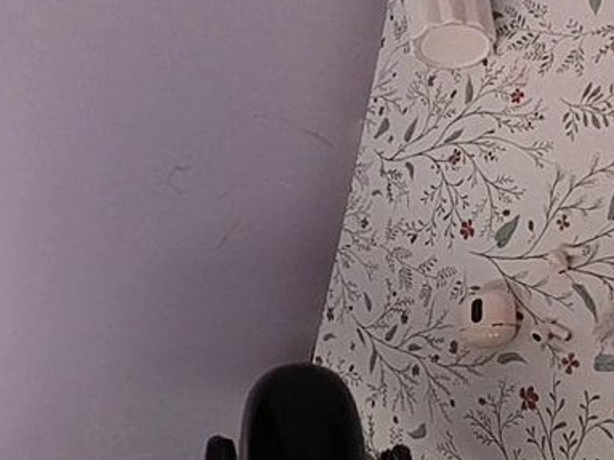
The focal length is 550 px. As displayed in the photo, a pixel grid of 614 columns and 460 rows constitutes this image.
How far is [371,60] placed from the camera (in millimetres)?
761

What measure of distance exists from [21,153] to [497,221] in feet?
1.729

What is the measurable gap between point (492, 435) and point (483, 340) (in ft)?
0.255

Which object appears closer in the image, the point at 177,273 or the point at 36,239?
the point at 36,239

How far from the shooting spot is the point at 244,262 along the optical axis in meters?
0.717

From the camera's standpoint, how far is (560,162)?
0.389m

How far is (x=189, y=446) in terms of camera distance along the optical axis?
71.4 cm

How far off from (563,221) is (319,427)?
348 millimetres

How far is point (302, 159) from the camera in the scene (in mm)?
735

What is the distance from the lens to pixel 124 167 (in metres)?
0.640

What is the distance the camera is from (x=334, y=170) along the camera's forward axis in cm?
75.6

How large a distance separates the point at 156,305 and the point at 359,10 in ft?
1.629

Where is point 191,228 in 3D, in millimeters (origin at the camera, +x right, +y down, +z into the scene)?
(-146, -2, 684)

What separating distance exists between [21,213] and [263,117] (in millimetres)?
331

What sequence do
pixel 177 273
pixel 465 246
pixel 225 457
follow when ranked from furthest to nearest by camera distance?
pixel 177 273 → pixel 465 246 → pixel 225 457

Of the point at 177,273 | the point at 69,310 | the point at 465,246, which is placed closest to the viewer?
the point at 465,246

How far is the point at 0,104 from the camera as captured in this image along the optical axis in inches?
22.40

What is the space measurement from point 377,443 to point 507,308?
0.225 meters

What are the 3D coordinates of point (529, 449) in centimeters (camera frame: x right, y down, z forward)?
(16.5, 16.2, 36.1)

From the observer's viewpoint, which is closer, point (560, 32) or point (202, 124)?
point (560, 32)

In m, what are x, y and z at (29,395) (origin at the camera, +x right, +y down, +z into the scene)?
(-0.354, 0.210, 0.617)

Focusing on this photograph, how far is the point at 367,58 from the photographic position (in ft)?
2.486

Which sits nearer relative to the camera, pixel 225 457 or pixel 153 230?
pixel 225 457
